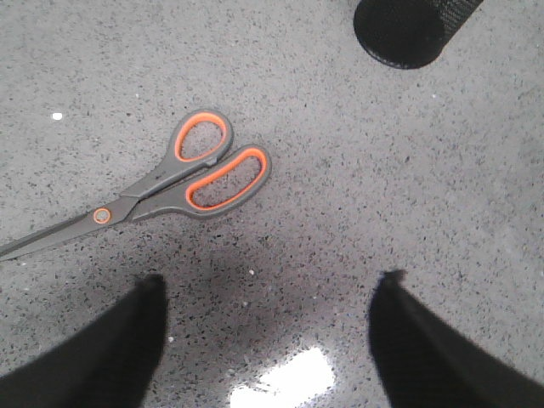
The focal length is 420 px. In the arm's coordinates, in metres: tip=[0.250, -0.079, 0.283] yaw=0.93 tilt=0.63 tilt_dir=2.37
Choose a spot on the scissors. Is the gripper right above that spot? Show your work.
Scissors: at (151, 195)
Where the gripper would land: (239, 303)
Error right in the picture ≈ -0.064 m
Error up in the picture ≈ 0.071 m
Picture right, in the arm's axes = (cos(yaw), sin(yaw)) = (cos(0.93), sin(0.93)) = (0.598, 0.802)
Picture up, in the arm's axes = (-sin(yaw), cos(yaw)) = (-0.802, 0.598)
Move = error right × picture right + error up × picture up = -0.064 × (0.598, 0.802) + 0.071 × (-0.802, 0.598) = (-0.095, -0.009) m
Target = tip + move = (0.250, -0.079) + (-0.095, -0.009) = (0.155, -0.088) m
Distance to move = √((-0.095)² + (-0.009)²) = 0.095 m
Lined up (within 0.02 m)? 0.095 ≥ 0.02, so no
